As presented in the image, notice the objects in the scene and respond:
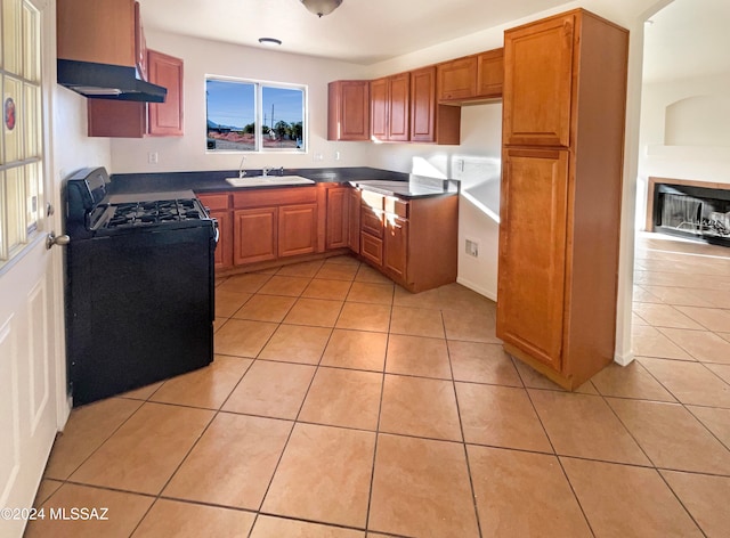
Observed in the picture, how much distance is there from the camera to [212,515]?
1608mm

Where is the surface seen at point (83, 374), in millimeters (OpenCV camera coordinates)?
(-1418, 532, 2268)

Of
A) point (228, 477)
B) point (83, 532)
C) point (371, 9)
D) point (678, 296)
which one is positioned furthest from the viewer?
point (678, 296)

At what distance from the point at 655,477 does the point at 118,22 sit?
3.18 metres

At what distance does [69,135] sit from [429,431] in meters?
2.39

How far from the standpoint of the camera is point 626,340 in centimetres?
279

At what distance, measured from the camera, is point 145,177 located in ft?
14.1

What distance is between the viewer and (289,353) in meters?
2.90

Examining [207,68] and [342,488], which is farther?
[207,68]

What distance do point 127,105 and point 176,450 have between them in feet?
7.70

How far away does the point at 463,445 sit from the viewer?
203 cm

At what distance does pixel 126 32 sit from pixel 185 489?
214 cm

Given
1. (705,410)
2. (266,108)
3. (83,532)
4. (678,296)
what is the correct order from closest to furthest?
1. (83,532)
2. (705,410)
3. (678,296)
4. (266,108)

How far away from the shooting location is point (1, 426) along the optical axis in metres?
1.33

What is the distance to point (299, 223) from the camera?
474 cm

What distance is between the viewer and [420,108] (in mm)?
4137

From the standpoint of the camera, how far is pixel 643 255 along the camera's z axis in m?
5.63

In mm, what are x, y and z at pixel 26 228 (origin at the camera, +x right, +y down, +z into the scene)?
(-1256, -150, 1670)

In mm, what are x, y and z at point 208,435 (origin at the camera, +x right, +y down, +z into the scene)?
(-719, 766, 2061)

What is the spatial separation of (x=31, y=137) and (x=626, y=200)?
293 cm

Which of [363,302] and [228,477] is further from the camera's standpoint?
[363,302]

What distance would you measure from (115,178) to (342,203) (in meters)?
2.23

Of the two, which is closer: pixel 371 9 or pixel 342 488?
pixel 342 488
